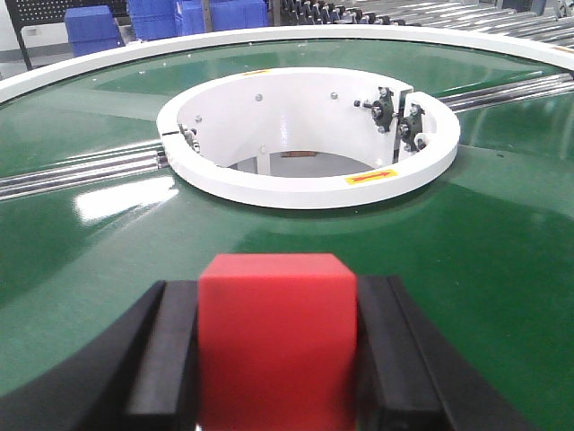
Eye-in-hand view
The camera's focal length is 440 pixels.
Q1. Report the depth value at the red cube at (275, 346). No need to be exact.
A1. about 10 centimetres

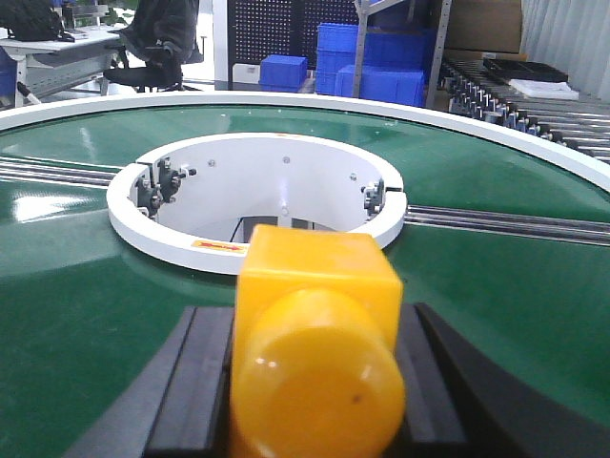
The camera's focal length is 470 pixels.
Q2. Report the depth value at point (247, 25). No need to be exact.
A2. about 441 centimetres

